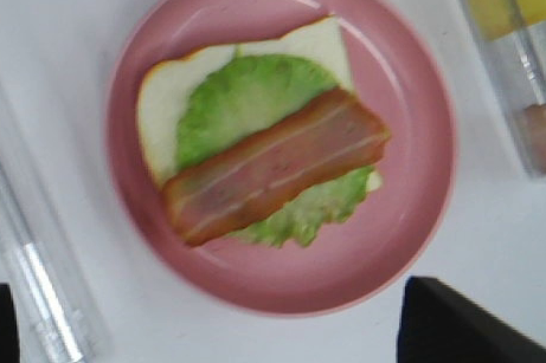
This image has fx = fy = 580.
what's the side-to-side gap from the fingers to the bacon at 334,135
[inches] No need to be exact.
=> right: 3
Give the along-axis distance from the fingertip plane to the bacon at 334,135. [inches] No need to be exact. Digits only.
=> 9
